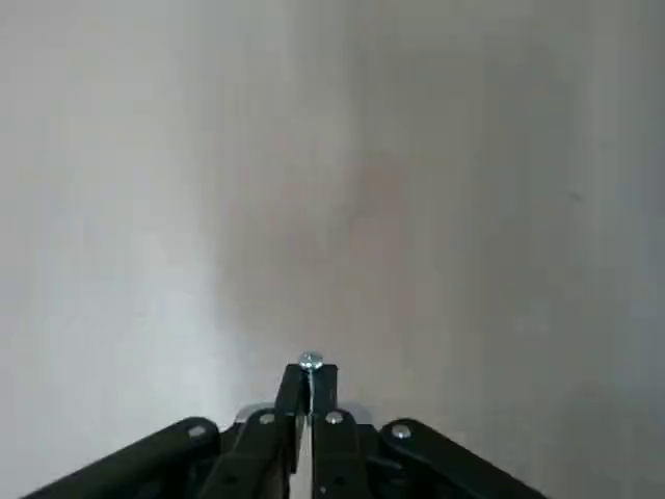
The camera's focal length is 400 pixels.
- For this image, determine the depth of the surface at (447, 82).
- About 231 millimeters from the camera.
- Quick one: depth of the surface at (629, 228)?
- Somewhere near 253 millimeters.
- how far away is the surface at (621, 365) from the camera in this shot
- 270 millimeters.
- Let me know the depth of the surface at (245, 109).
- It's 229 millimeters away.
- The surface at (209, 317) is how far from the camera?
- It's roughly 251 millimeters from the lens.
